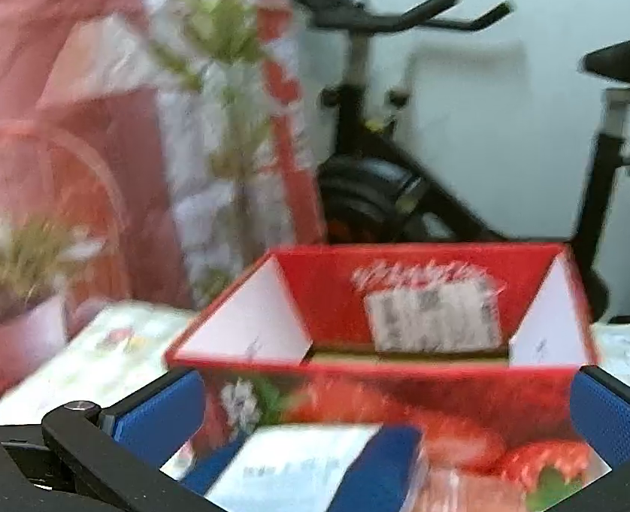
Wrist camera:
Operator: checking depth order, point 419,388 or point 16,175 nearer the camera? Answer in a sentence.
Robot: From the camera's viewpoint, the closer of point 419,388 and point 16,175 is point 419,388.
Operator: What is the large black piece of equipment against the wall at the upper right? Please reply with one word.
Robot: Bike
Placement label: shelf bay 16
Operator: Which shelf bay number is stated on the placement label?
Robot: The placement label states shelf bay 16.
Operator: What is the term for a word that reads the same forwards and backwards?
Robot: Such a word is called a palindrome.
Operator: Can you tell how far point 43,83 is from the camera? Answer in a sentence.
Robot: Relative to the camera, point 43,83 sits at a depth of 69.6 cm.
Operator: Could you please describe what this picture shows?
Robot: A gripper is positioned near a white-and-blue pack and an open red box decorated with strawberries, with a patterned curtain or sheet and a black exercise bike in the background.
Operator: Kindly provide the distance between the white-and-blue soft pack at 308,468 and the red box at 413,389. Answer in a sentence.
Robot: The estimated distance from the red box at 413,389 to the white-and-blue soft pack at 308,468 is 8.6 cm.
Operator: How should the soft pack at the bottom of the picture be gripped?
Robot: Gently, without squeezing it hard.
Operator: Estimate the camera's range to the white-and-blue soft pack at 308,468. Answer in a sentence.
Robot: The white-and-blue soft pack at 308,468 has a depth from the camera of 30.7 cm.
